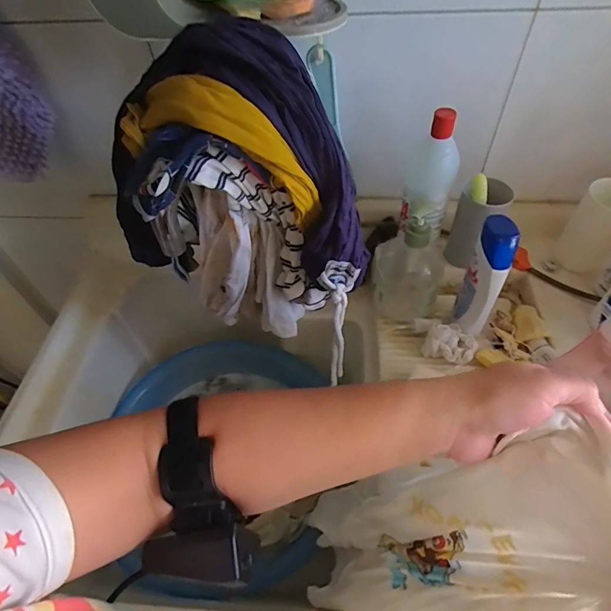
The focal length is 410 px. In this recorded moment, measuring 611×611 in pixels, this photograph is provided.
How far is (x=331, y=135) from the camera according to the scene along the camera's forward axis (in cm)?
32.2

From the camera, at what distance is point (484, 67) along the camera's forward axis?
507mm

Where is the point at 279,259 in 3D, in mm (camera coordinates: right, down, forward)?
(-26, -46, 407)

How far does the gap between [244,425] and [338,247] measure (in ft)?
0.557

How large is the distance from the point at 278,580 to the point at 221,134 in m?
0.516

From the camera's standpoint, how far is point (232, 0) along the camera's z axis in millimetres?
402

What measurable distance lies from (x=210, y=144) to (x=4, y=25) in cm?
39.3

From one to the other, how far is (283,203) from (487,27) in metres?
0.347

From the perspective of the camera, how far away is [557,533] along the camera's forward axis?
0.276 metres

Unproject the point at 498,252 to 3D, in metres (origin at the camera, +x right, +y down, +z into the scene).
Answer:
(0.209, -0.057, 0.442)

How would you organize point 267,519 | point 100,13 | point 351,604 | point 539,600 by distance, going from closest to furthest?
point 539,600
point 351,604
point 100,13
point 267,519

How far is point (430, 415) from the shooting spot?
0.869 feet

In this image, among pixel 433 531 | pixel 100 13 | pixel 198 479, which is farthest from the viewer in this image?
pixel 100 13

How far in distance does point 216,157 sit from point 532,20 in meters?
0.410

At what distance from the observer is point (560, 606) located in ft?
0.884

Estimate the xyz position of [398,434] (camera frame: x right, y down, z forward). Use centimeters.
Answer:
(6.1, 8.6, 27.1)

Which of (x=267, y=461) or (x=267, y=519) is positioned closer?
(x=267, y=461)

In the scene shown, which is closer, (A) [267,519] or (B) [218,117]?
(B) [218,117]

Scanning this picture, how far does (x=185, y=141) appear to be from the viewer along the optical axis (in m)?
0.305

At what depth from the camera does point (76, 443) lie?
25.0 centimetres

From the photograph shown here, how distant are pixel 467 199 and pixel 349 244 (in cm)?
26.2

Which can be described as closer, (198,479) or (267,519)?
(198,479)

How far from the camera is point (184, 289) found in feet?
2.269
